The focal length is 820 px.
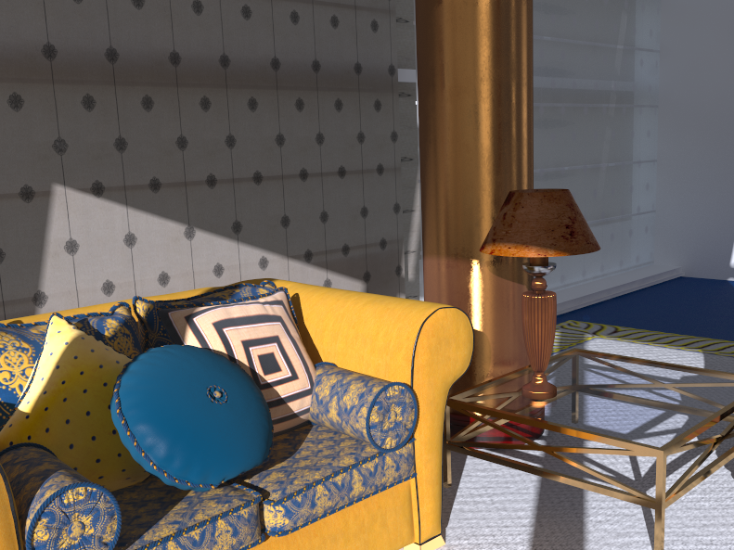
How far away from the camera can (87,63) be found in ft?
13.1

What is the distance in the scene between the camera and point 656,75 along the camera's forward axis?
7718 mm

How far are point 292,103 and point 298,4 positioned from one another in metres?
0.57

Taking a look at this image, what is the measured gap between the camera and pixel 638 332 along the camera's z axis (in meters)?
5.62

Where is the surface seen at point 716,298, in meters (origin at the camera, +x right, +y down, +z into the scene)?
(2.90, 0.19, 6.74)

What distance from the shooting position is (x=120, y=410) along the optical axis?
210 centimetres

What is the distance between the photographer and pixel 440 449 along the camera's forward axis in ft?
8.78

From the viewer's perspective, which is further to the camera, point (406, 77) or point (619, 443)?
point (406, 77)

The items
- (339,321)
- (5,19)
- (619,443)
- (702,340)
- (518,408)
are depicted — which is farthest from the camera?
(518,408)

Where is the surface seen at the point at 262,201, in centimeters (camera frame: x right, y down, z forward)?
(-60, -42, 479)

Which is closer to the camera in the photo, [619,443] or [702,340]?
[619,443]

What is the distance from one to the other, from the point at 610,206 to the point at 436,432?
5183mm

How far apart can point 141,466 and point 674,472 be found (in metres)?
2.10

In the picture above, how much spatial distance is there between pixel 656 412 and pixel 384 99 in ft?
23.1

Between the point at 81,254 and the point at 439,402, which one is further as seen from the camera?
the point at 81,254

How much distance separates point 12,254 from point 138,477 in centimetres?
191

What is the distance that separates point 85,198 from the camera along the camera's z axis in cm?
404

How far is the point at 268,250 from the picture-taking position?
191 inches

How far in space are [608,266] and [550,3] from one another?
238 centimetres

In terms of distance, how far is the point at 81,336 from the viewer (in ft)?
7.53

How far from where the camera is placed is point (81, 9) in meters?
3.96

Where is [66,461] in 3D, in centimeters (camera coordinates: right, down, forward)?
(-79, 49, 217)

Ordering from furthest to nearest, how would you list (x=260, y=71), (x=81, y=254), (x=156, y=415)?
(x=260, y=71), (x=81, y=254), (x=156, y=415)
